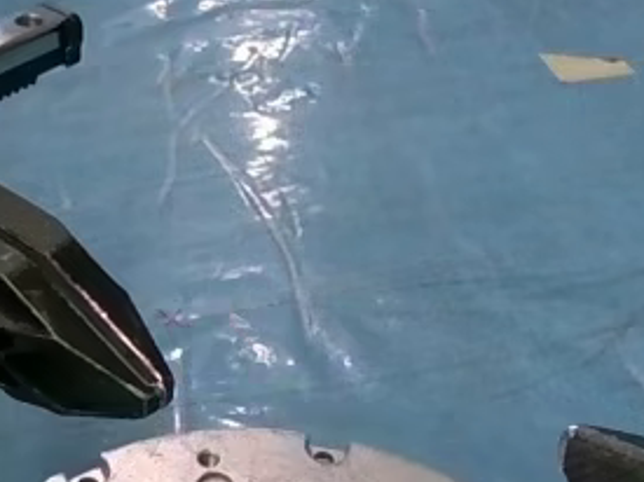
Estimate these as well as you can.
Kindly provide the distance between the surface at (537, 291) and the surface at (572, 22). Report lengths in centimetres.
18.8 cm.

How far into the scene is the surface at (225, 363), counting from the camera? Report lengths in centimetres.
24.1 cm.

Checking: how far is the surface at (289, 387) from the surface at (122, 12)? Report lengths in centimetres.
31.5 cm.

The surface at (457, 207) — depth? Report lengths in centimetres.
29.8 cm.

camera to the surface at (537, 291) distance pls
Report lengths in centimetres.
25.6 cm.

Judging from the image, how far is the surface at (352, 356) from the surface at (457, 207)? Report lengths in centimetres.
7.8 cm.

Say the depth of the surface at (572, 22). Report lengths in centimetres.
41.0 cm.

